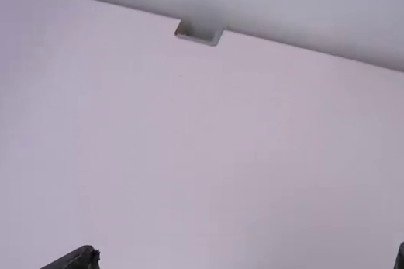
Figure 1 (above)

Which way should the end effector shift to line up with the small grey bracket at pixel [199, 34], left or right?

Left.

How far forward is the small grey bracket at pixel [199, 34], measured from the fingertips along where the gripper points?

0.394 metres.

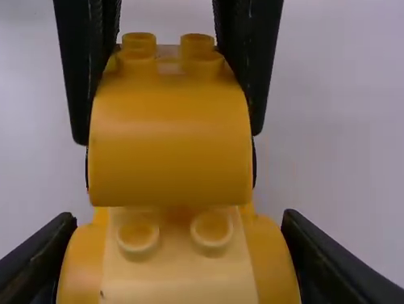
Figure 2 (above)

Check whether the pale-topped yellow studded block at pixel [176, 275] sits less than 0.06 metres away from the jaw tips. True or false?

True.

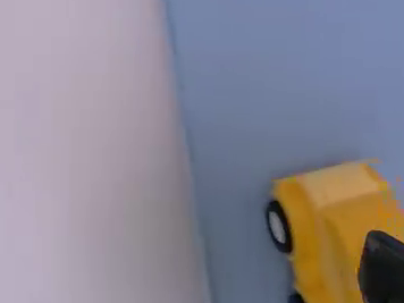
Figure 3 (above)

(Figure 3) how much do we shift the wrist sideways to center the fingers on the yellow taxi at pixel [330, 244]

0.078 metres to the right.

